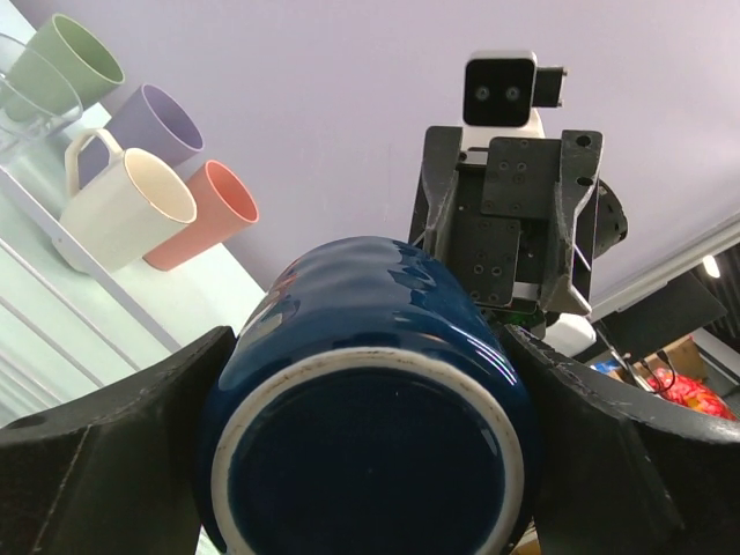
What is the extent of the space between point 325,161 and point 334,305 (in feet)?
2.151

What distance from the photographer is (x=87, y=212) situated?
1.283ft

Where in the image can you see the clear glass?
(23,87)

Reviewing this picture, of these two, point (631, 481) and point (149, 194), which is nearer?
point (631, 481)

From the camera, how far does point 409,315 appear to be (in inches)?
3.81

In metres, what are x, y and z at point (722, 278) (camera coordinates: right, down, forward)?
(2.185, -0.018, 2.805)

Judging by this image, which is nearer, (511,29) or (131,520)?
(131,520)

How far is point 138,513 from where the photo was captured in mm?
86

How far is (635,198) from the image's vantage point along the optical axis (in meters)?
0.772

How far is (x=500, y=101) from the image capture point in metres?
0.278

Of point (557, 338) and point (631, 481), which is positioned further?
point (557, 338)

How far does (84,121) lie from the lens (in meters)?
0.571

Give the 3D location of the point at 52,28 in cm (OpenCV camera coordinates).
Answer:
(-30.3, -23.8, 42.2)

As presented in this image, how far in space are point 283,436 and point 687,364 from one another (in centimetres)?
385.3

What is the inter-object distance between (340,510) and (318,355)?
0.039 meters

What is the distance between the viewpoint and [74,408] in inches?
3.25

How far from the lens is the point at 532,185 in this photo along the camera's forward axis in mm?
255

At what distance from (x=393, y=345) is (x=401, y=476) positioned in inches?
1.26
